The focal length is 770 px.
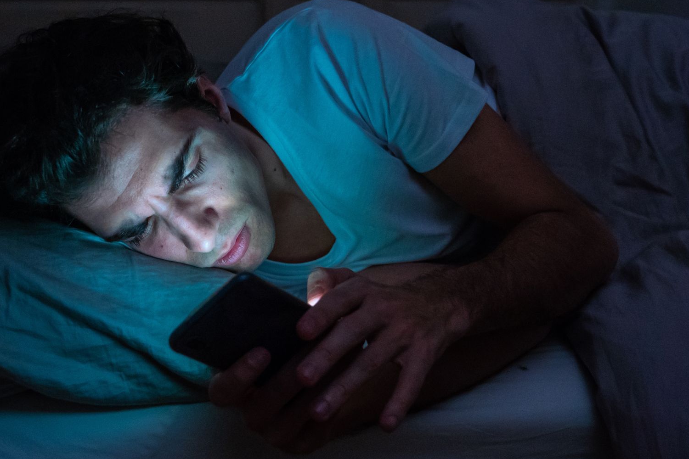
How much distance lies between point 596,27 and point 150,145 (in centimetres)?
80

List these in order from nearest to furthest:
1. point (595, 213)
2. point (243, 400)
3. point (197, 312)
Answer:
point (197, 312)
point (243, 400)
point (595, 213)

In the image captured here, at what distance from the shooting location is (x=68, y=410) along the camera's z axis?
0.85 metres

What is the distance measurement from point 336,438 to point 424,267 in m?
0.31

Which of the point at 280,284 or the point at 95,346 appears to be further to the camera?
the point at 280,284

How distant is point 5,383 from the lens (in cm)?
81

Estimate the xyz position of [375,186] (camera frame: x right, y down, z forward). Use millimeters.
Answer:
(41, -58, 1017)

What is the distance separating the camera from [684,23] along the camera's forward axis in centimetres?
130

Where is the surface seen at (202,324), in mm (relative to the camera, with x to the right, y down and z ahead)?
(-118, 79, 638)

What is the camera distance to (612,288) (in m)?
1.00

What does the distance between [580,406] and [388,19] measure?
0.54 meters

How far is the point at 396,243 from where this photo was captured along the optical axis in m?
1.08

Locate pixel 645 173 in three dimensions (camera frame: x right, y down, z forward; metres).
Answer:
(0.44, -0.08, 1.15)

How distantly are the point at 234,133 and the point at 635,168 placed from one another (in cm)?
59

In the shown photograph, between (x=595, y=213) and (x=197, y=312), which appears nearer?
(x=197, y=312)

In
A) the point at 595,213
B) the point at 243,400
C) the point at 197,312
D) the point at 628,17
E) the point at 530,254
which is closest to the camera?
the point at 197,312

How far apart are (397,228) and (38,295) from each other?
472 mm

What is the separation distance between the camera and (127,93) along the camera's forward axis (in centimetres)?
92

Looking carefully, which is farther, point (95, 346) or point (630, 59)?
point (630, 59)

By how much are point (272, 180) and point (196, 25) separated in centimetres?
105

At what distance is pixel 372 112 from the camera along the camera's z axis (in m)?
0.99

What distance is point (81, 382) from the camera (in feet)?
2.65

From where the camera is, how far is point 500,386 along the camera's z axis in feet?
3.02
